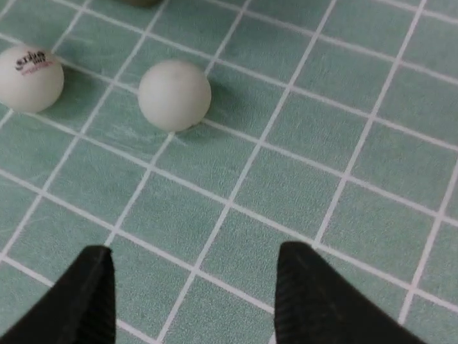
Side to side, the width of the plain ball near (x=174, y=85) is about 3.9cm.
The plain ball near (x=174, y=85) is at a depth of 30.5cm.
